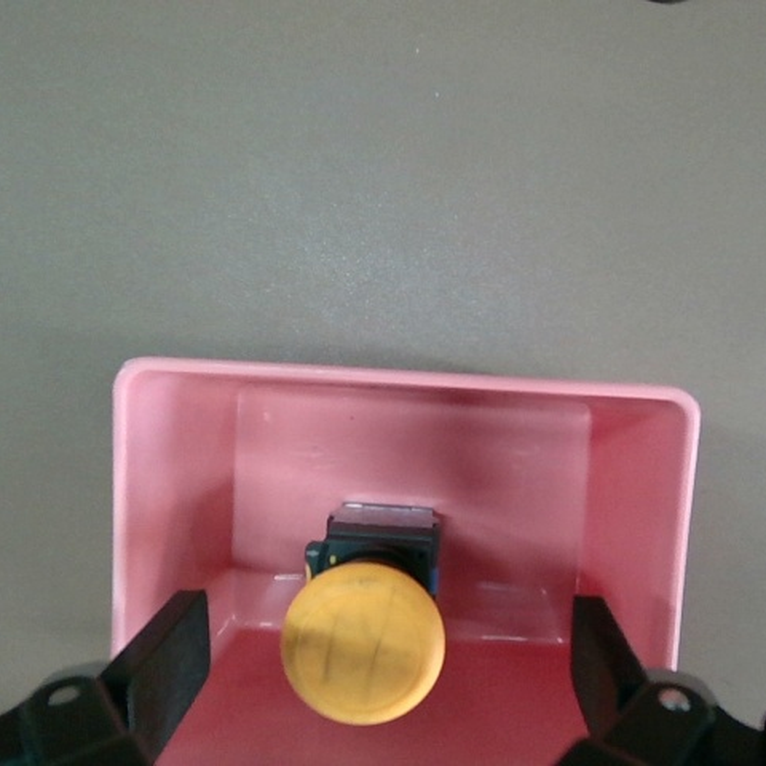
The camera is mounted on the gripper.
1. Toward which side of the frame must the pink bin at [161, 479] be moved to get to the yellow button at [363, 645]? Say left or right.
right
2. Which way, up or down in the image, would the pink bin at [161, 479] have to slide to end up at the yellow button at [363, 645]?
down
